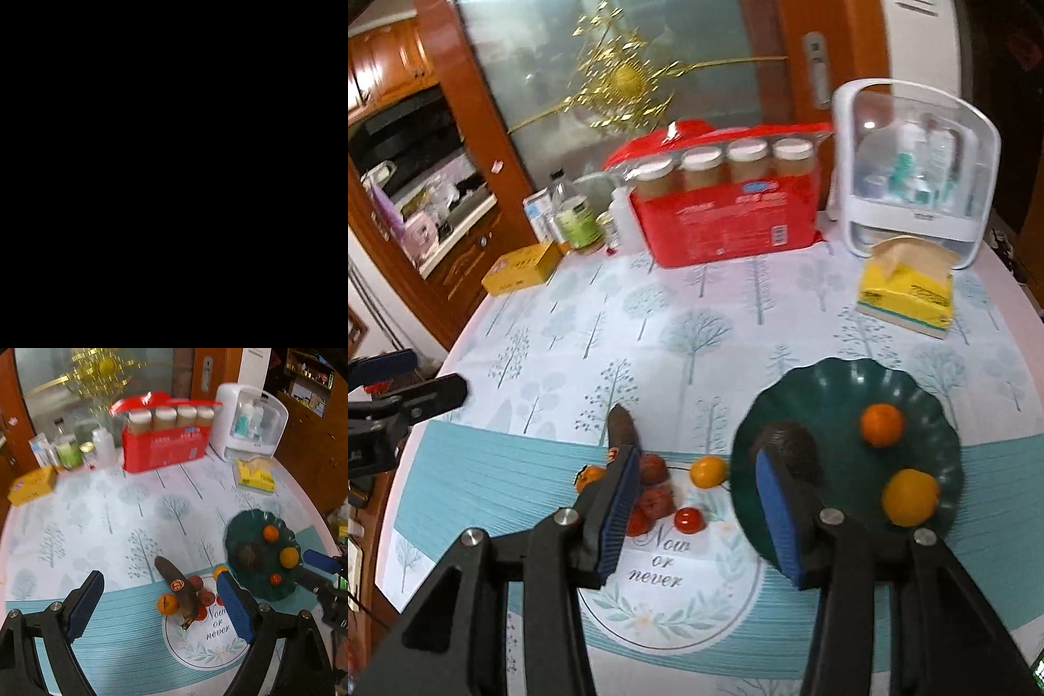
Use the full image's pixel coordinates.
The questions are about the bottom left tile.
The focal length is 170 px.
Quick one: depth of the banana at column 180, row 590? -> Close to 27 centimetres.
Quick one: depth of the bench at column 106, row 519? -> Close to 38 centimetres.
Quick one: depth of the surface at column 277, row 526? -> Close to 40 centimetres.
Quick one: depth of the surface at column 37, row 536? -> Close to 32 centimetres.
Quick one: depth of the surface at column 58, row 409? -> Close to 36 centimetres.
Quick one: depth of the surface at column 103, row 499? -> Close to 41 centimetres.
